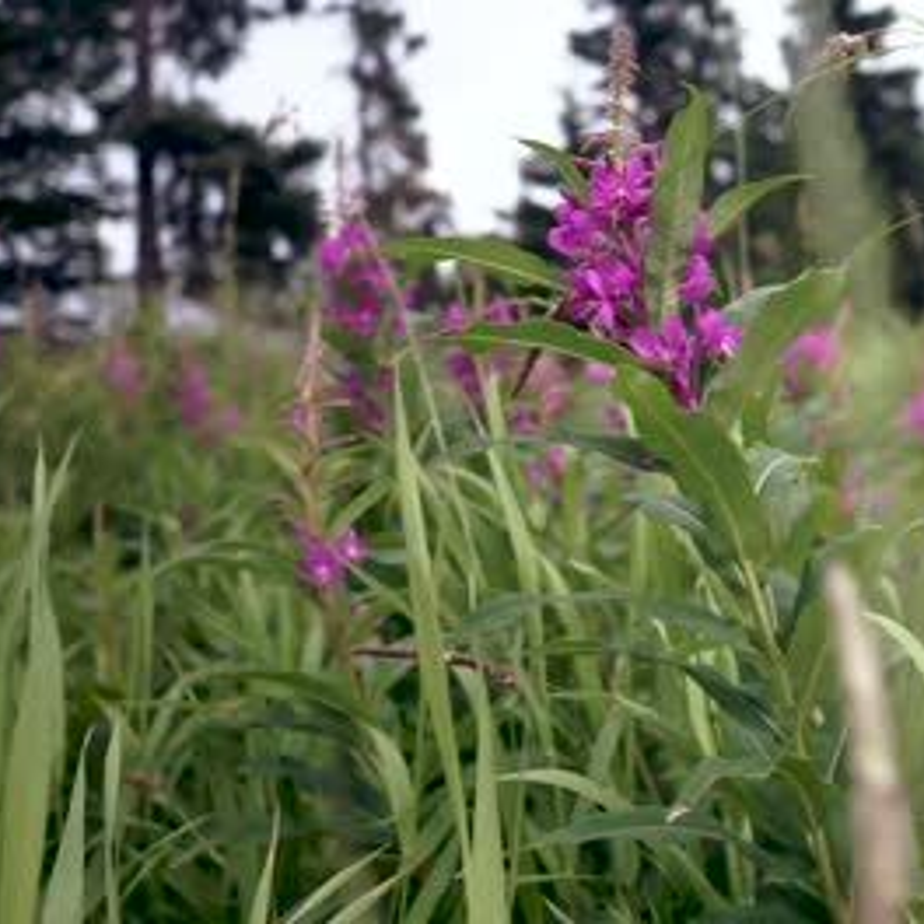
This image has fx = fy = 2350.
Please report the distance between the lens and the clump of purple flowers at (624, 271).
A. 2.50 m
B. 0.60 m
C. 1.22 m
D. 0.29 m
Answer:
C. 1.22 m
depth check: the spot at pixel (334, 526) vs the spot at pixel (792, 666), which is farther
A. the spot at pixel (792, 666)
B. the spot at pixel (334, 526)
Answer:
B. the spot at pixel (334, 526)
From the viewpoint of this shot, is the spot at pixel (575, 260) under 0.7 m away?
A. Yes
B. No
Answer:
B. No
